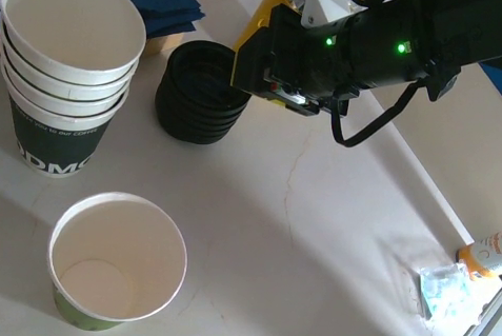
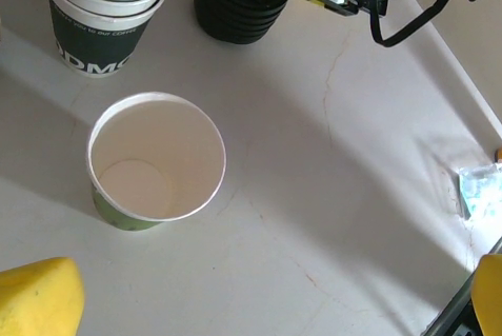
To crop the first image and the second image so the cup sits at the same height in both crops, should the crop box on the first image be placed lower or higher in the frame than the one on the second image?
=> Lower.
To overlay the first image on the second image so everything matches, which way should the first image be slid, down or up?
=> Up.
